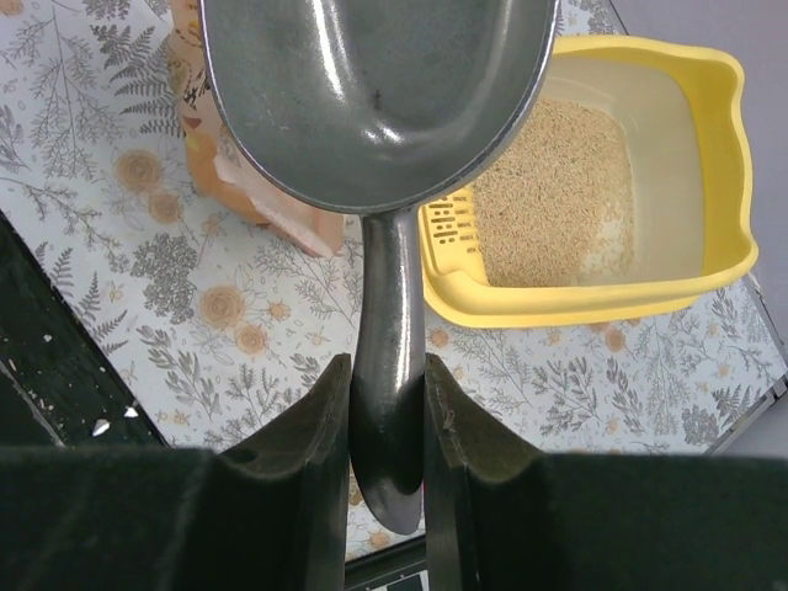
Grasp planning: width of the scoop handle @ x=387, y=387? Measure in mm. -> 18 mm
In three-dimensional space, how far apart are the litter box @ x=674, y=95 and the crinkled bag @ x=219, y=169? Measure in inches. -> 19.8 in
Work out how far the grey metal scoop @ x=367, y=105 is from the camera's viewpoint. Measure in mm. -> 119 mm
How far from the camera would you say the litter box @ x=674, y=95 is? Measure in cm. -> 53.0 cm
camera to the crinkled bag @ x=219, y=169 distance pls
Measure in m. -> 0.287 m
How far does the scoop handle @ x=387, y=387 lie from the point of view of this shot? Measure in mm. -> 120 mm
